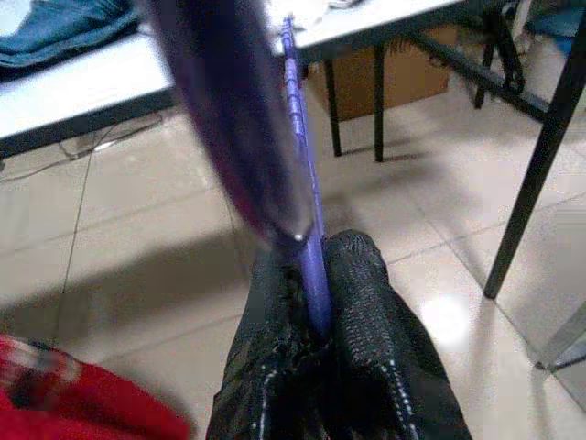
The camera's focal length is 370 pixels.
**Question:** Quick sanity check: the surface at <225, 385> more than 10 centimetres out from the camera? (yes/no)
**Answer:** No.

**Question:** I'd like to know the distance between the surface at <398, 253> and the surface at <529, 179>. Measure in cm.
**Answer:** 39.5 centimetres.

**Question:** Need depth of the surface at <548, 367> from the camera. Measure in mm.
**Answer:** 787 millimetres.

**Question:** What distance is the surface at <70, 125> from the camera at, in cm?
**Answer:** 37.3 centimetres.

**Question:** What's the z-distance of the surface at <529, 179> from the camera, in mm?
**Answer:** 678 millimetres.

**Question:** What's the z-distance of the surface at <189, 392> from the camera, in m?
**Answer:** 0.856 metres.

